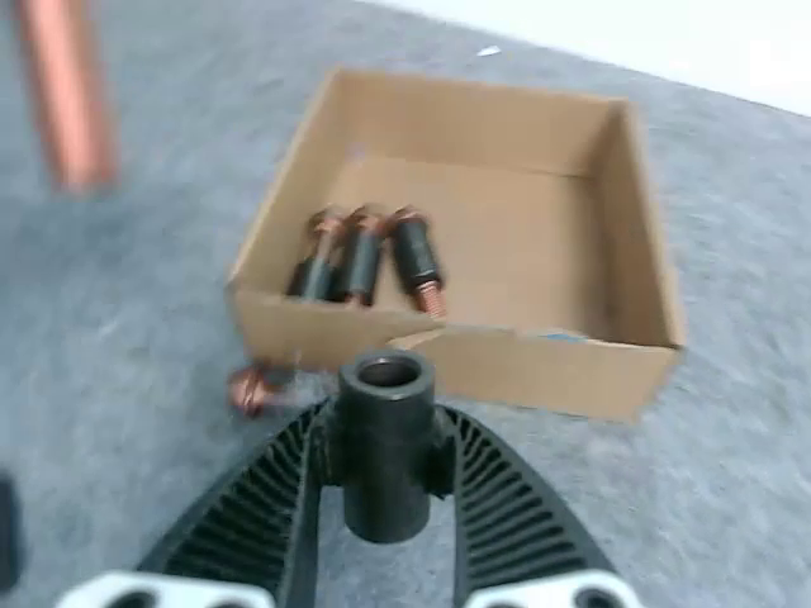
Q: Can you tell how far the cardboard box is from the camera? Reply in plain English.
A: Along the camera's viewing axis, the cardboard box is 12.4 in out.
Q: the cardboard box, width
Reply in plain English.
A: Width-wise, the cardboard box comes in at 6.0 in.
